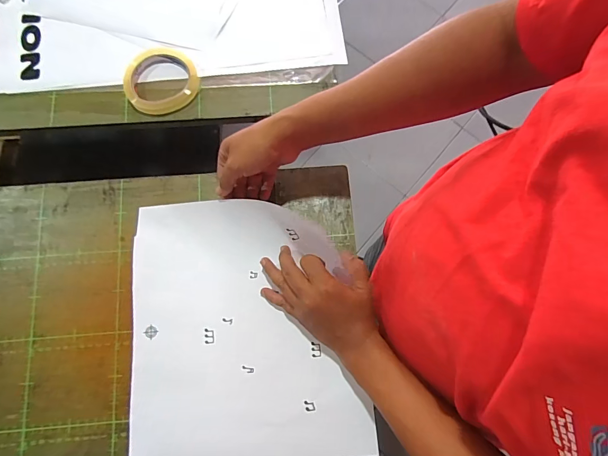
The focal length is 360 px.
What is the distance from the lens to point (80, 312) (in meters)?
0.449

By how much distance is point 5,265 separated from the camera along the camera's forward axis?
463 mm

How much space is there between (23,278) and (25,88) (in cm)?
26.8

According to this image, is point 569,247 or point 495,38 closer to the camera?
point 569,247

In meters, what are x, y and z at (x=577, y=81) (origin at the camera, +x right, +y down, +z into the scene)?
(0.161, -0.086, 0.210)

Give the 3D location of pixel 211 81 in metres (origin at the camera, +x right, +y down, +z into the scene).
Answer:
(-0.132, -0.209, 0.532)

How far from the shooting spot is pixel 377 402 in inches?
14.44

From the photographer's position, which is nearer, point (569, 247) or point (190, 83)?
point (569, 247)

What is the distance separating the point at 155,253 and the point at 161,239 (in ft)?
0.063

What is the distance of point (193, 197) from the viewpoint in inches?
19.18

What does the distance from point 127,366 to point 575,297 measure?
0.453 m

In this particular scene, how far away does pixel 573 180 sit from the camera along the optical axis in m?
0.196

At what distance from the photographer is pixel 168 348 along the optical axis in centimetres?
43.7

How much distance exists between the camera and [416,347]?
13.52 inches

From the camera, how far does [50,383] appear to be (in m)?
0.431

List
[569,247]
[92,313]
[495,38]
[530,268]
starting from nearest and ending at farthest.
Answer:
1. [569,247]
2. [530,268]
3. [495,38]
4. [92,313]

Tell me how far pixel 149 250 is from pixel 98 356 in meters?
0.138

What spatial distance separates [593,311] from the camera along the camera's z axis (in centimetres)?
16.8

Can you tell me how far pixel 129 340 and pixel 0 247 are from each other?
0.668 feet

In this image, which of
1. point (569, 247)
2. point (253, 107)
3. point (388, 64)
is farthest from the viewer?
point (253, 107)

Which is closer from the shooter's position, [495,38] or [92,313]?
[495,38]

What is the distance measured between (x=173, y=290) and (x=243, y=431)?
0.614 feet

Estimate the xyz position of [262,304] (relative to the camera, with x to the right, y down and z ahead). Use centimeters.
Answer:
(-5.1, 9.7, 45.3)
